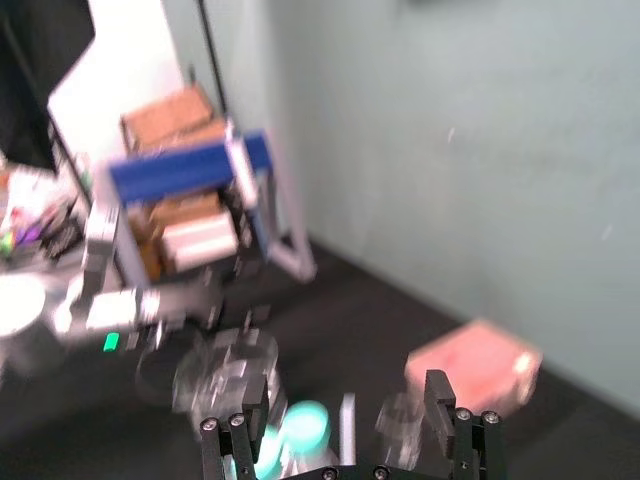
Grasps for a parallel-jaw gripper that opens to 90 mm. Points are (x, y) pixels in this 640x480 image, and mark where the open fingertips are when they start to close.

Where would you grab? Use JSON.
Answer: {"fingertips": [[369, 435], [433, 436]]}

